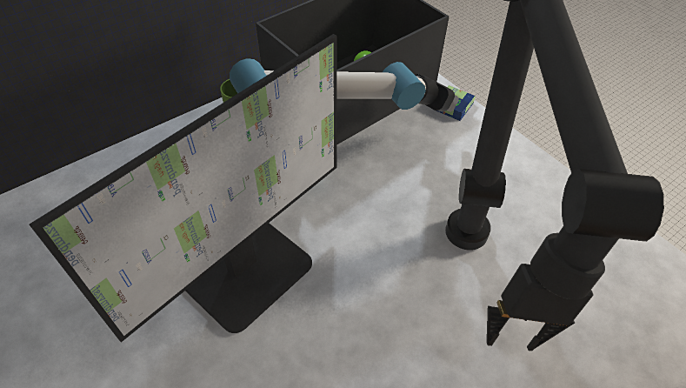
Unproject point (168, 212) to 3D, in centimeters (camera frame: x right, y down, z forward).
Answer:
(-25.3, 2.7, 75.8)

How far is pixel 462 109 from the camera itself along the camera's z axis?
1330 mm

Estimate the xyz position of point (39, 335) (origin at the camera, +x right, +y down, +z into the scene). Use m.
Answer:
(-0.558, 0.260, 0.965)

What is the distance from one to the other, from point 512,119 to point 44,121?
1.28 meters

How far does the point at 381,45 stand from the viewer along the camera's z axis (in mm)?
1510

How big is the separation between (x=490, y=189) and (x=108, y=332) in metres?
0.76

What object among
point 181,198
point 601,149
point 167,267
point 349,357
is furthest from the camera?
point 349,357

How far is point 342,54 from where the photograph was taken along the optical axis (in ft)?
4.85

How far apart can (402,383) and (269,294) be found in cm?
29.8

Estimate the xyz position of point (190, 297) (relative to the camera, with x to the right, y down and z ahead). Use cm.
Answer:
(-29.5, 20.2, 101.6)

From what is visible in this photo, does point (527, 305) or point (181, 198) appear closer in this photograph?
point (527, 305)

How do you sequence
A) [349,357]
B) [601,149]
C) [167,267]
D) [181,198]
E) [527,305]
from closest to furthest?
1. [601,149]
2. [527,305]
3. [181,198]
4. [167,267]
5. [349,357]

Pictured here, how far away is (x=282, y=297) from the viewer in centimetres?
101.8

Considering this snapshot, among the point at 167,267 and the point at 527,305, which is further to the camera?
the point at 167,267

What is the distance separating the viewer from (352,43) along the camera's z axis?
1.48 metres

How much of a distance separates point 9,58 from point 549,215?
1.36 meters

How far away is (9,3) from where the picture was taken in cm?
124.3

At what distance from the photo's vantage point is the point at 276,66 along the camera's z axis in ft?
4.10

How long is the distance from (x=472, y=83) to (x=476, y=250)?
6.325 ft

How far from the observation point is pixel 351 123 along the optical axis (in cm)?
126.8

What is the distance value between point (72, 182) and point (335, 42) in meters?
0.73

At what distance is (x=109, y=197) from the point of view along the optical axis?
0.66 metres
